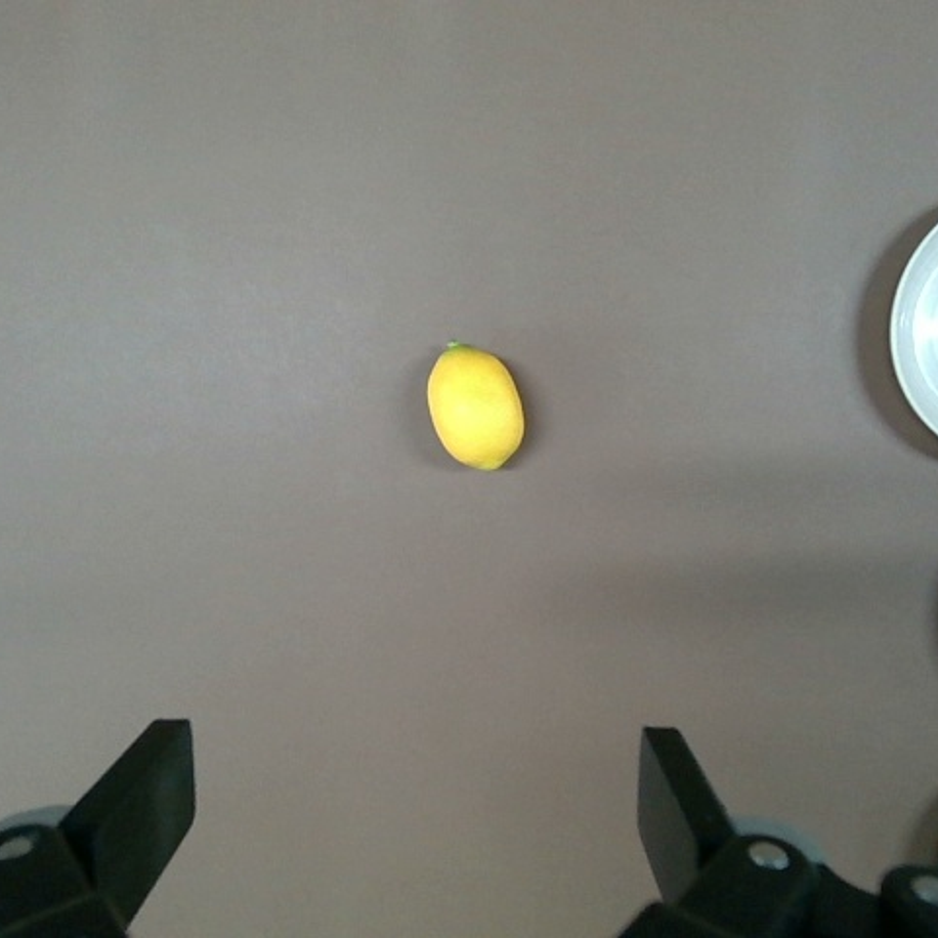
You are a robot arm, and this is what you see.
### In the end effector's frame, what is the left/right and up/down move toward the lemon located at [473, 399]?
right by 0.015 meters; up by 0.084 meters

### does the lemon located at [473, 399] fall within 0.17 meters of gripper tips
no

